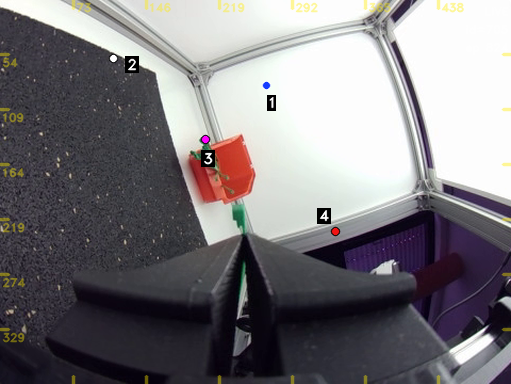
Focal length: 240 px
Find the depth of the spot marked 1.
Approximately 826 millimetres

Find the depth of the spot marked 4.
Approximately 868 millimetres

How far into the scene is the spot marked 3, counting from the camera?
Approximately 795 millimetres

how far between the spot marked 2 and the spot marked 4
Approximately 863 millimetres

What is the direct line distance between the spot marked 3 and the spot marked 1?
Approximately 302 millimetres

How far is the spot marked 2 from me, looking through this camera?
Approximately 316 millimetres

